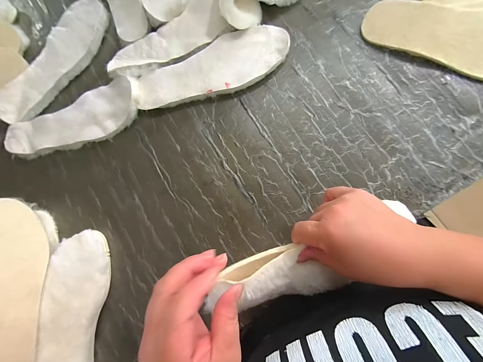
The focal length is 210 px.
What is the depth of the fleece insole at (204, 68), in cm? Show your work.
Endpoints: (132, 95), (290, 42)
Actual size ≈ 27.4 cm
Apparent size = sqrt((290 - 132)^2 + (95 - 42)^2) = 167 px
Depth = focal length * actual size / apparent size = 210 * 27.4 / 167 = 34.5 cm
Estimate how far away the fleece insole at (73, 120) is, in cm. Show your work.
Endpoints: (5, 148), (132, 92)
Actual size ≈ 24.9 cm
Apparent size = sqrt((132 - 5)^2 + (148 - 92)^2) = 139 px
Depth = focal length * actual size / apparent size = 210 * 24.9 / 139 = 37.6 cm
